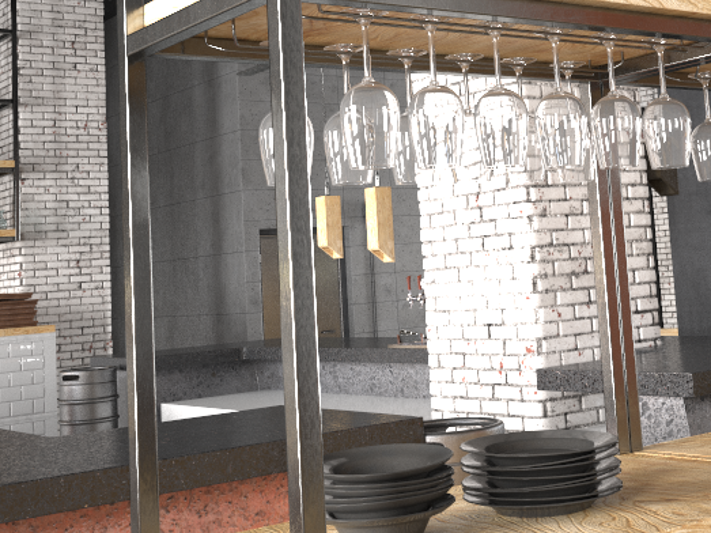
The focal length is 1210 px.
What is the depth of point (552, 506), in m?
2.282
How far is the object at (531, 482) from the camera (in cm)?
230.4
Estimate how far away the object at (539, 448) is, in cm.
231.4
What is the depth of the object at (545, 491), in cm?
230.3
